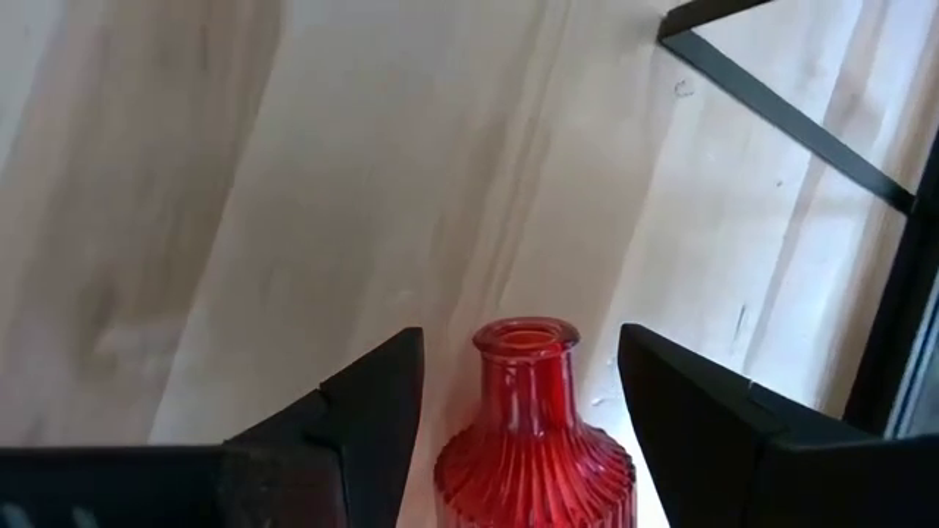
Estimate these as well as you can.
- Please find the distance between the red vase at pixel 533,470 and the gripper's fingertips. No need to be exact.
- 0.03 m
